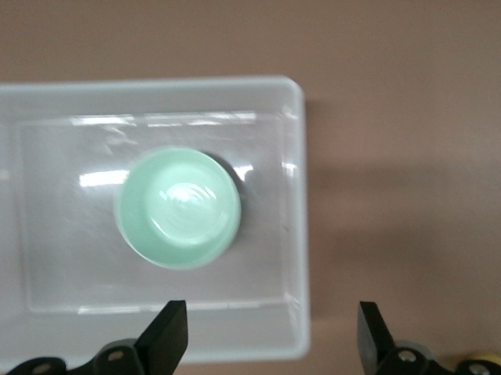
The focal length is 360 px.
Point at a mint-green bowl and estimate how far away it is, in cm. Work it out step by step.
Pixel: (179, 207)
Endpoints: (131, 172), (227, 246)
Size in pixels = sqrt((227 - 131)**2 + (246 - 172)**2) = 121 px
True size ~ 12.6 cm
Depth = focal length * true size / size in pixels = 360 * 12.6 / 121 = 37.5 cm
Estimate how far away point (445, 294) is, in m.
0.410
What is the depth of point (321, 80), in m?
0.392
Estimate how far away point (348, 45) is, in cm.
39.1
